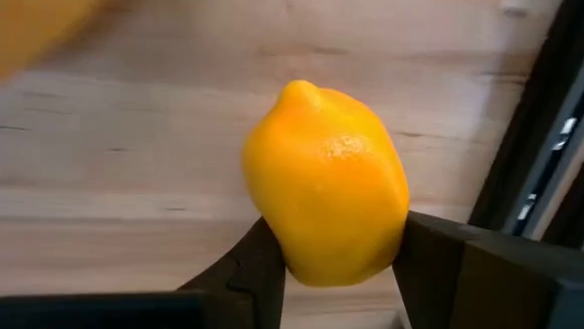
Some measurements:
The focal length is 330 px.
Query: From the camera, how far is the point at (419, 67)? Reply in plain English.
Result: The point at (419, 67) lies at roughly 134 millimeters from the camera.
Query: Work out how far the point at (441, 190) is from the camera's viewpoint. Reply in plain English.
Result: The point at (441, 190) has a depth from the camera of 163 millimeters.
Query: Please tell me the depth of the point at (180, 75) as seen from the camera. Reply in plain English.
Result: From the lens, the point at (180, 75) is about 121 millimeters away.
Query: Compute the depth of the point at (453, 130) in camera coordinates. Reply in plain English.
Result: The point at (453, 130) sits 149 millimeters from the camera.
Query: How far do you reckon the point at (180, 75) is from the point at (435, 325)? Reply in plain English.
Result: The point at (435, 325) lies at a distance from the point at (180, 75) of about 112 millimeters.
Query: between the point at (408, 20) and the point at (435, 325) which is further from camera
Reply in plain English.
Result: Comparing the point at (408, 20) with the point at (435, 325), the object at greater depth is the point at (408, 20).
